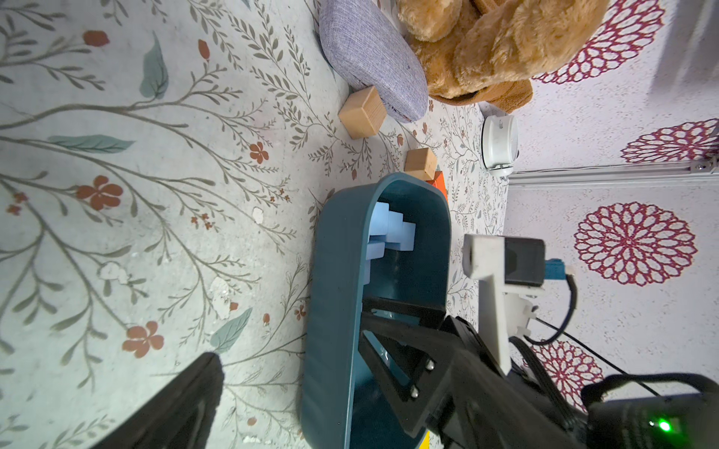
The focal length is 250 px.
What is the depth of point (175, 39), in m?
0.14
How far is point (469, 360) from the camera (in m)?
0.09
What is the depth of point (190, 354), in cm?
15.6
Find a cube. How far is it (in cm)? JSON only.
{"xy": [363, 113], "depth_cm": 22.2}
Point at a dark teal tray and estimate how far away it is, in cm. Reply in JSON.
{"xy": [413, 272], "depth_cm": 29.2}
